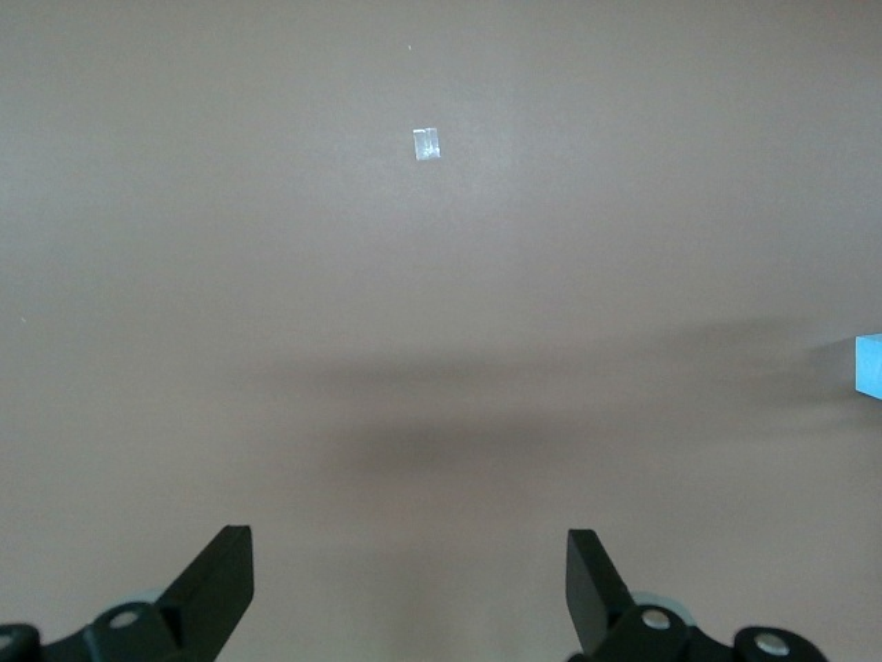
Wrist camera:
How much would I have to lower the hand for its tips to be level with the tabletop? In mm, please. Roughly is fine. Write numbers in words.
four hundred ten millimetres
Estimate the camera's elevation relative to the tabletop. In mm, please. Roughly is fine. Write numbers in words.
five hundred fifty-nine millimetres
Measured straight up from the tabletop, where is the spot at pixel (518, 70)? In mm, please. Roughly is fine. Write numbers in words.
zero millimetres
